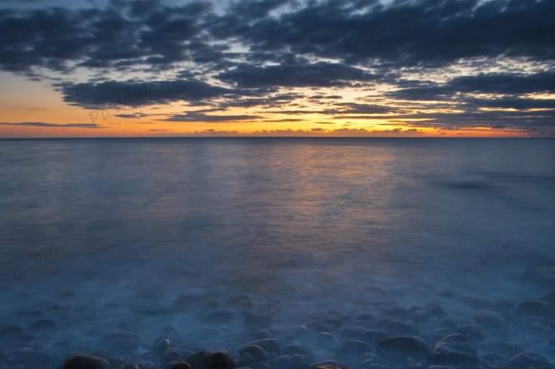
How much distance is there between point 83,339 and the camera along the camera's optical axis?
495 centimetres

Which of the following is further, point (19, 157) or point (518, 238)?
point (19, 157)

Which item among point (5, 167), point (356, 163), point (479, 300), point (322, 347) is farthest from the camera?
point (356, 163)

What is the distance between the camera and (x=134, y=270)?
304 inches

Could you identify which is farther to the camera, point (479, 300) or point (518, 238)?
point (518, 238)

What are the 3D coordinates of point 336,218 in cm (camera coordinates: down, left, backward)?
(108, -182, -1277)

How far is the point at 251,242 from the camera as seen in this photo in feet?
32.6

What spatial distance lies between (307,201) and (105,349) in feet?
39.5

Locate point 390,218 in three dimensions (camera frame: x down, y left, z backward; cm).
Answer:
(109, -353, -1295)

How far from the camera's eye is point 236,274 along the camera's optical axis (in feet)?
24.6

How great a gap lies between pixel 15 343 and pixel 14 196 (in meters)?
13.7

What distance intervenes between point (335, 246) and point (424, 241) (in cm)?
238

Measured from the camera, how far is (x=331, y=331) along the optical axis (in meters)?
5.23

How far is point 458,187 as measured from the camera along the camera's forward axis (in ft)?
69.9

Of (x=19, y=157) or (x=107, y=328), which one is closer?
(x=107, y=328)

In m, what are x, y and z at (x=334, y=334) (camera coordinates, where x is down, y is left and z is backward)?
(1.89, -0.71, -5.14)

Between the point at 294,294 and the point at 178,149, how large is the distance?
73936 millimetres

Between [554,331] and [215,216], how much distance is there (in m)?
9.64

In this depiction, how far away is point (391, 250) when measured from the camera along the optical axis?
9297 millimetres

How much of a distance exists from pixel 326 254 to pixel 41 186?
52.8ft

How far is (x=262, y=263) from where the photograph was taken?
8232 mm

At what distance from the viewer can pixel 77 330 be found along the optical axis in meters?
5.20

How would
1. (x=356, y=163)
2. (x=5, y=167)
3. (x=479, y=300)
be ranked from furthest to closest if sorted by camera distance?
(x=356, y=163), (x=5, y=167), (x=479, y=300)
